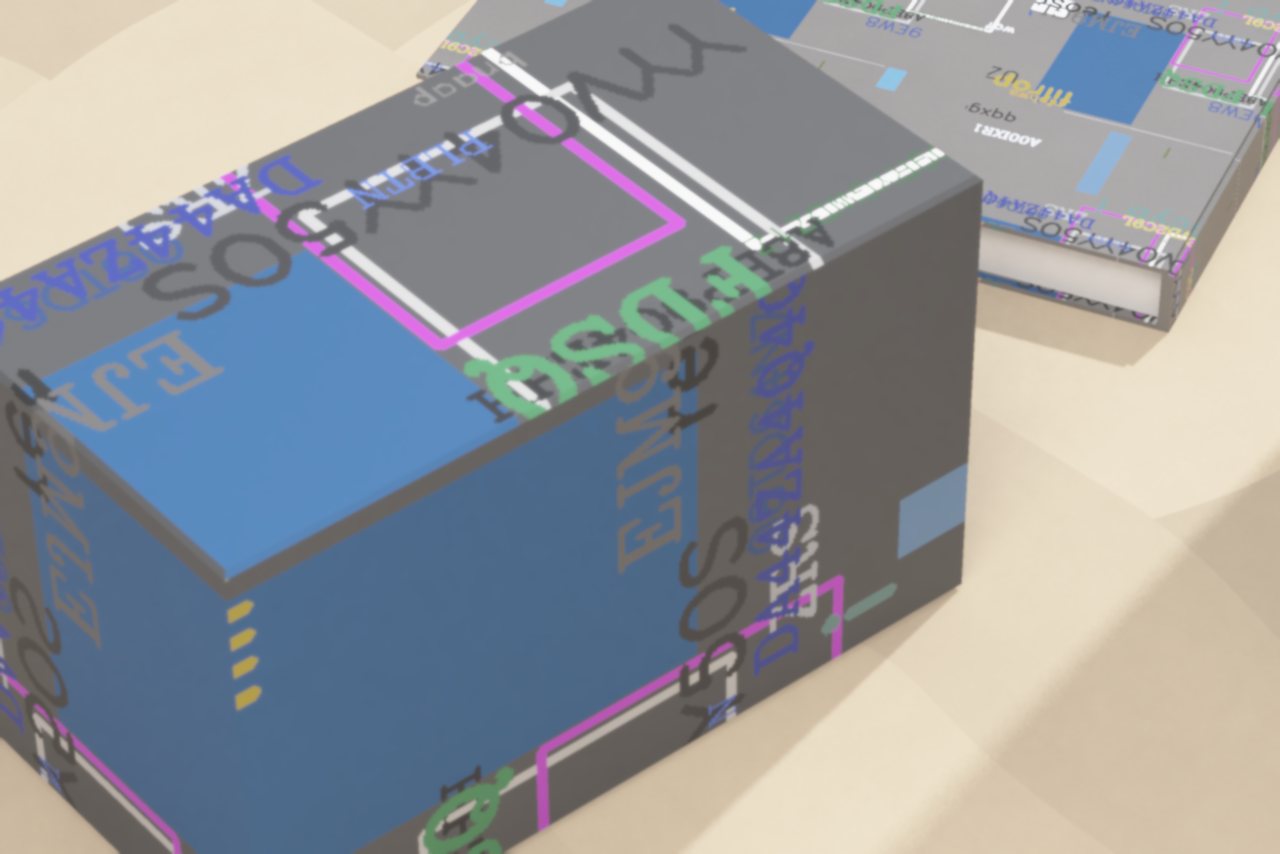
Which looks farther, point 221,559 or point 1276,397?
point 1276,397

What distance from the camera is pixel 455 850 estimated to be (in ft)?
1.985

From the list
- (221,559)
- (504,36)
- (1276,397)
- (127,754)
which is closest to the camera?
(221,559)

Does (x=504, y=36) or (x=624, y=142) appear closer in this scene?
(x=624, y=142)

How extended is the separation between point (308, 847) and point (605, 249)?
9.0 cm

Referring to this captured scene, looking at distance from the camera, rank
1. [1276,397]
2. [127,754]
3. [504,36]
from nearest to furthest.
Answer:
1. [127,754]
2. [1276,397]
3. [504,36]

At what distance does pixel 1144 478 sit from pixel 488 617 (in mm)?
134

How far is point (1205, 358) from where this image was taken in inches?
27.39

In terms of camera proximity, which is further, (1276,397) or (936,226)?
(1276,397)

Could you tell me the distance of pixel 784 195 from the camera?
602mm

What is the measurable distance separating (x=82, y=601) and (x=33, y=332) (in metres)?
0.036

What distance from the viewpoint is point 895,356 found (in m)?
0.614

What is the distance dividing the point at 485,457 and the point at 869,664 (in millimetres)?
99

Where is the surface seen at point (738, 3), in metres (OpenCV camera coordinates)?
(0.017, -0.072, 0.750)

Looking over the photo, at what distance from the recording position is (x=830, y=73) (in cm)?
73.4

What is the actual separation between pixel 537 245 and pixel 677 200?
21 mm

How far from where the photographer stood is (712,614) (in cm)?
61.6

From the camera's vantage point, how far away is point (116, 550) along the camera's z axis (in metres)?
0.568

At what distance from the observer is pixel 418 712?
0.584 metres

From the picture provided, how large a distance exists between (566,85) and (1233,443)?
0.128 m

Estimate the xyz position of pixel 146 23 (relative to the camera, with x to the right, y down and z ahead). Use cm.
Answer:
(-8.6, -7.1, 76.9)

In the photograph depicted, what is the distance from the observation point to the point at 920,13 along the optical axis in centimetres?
74.7

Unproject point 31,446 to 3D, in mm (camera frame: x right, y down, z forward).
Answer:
(-80, 3, 575)
